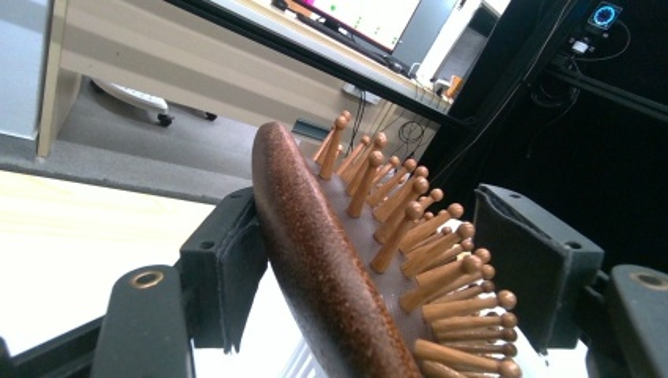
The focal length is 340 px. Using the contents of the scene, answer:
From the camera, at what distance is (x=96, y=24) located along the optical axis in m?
0.989

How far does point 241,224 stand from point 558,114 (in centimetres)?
148.3

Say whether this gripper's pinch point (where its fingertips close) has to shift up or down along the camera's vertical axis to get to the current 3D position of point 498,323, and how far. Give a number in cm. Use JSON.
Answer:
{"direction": "down", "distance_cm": 1.9}

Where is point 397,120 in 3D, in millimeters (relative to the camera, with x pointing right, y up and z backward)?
(286, 313, -1557)

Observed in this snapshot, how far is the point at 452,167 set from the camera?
1345mm

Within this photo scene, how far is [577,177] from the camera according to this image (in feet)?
3.908

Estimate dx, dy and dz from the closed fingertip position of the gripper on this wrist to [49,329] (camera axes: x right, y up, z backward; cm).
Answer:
(-15.8, -6.6, -6.3)

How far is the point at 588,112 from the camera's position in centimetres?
117.5

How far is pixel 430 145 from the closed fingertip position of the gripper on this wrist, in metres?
1.333

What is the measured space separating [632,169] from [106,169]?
174.3 cm

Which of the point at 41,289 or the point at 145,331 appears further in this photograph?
the point at 41,289

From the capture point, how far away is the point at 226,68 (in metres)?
1.181

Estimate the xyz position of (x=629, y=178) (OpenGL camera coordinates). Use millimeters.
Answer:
(919, 33, -1058)

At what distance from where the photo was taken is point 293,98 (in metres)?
1.336

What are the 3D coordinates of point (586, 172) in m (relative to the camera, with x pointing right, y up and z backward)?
(0.866, 0.058, -1.166)

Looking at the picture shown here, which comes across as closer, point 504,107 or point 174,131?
point 504,107

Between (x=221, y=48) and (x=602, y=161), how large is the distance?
1.322 metres

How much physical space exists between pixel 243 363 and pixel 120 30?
3.786ft

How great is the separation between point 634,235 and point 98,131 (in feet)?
6.332

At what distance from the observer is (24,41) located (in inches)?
36.57

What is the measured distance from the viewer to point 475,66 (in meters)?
1.229

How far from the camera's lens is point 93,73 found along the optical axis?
1066mm

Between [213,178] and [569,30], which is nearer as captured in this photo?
[569,30]

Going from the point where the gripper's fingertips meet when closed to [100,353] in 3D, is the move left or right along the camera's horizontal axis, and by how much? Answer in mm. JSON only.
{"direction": "left", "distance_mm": 44}

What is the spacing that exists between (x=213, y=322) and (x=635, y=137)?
137.5cm

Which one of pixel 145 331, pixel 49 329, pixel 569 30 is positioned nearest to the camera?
pixel 145 331

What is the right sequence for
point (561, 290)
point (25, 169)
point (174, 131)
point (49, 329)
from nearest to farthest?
point (561, 290) < point (49, 329) < point (25, 169) < point (174, 131)
